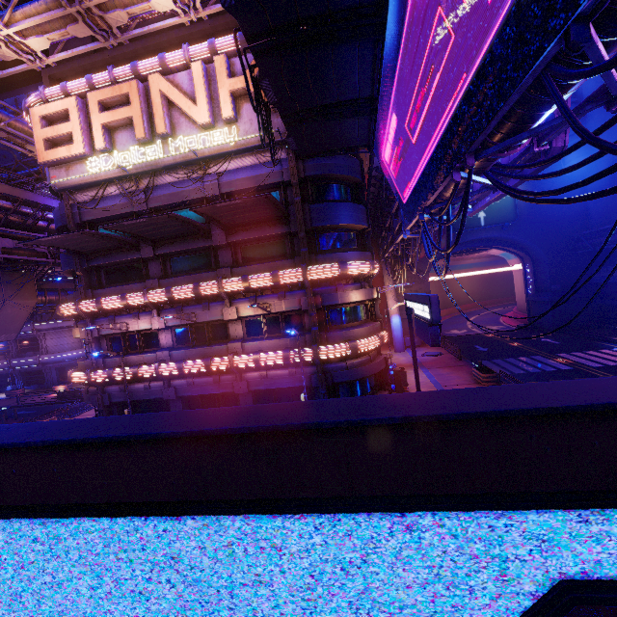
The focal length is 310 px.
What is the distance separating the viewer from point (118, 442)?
46.7 inches

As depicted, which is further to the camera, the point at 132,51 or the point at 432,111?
the point at 132,51

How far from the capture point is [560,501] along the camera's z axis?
3.20ft

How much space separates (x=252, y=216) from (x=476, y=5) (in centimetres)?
1365

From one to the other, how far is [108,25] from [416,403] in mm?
25485

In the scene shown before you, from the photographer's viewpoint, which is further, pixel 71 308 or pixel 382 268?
pixel 382 268

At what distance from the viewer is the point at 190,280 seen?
776 inches

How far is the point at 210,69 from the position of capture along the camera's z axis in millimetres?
17578

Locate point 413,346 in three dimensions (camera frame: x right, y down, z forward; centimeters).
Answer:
(486, 177, 1433)

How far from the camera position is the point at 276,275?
1783 centimetres

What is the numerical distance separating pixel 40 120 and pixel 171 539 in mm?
26705

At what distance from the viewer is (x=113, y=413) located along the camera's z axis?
2166 cm

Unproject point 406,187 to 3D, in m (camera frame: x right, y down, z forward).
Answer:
(4.32, -5.34, 13.62)

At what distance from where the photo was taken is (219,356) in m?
19.7

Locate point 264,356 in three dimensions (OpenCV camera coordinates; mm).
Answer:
(-2604, 2833, 18312)

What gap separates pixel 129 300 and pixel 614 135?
48.2 meters

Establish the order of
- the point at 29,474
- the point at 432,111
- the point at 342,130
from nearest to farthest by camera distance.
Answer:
the point at 29,474 < the point at 432,111 < the point at 342,130

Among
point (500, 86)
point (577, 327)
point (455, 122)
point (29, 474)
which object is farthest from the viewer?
point (577, 327)

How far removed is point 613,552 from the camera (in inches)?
38.4

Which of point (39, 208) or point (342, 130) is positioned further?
point (39, 208)

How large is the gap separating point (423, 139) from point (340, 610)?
440 inches

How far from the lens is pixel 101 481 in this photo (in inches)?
47.6

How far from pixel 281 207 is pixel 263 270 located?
13.2 ft
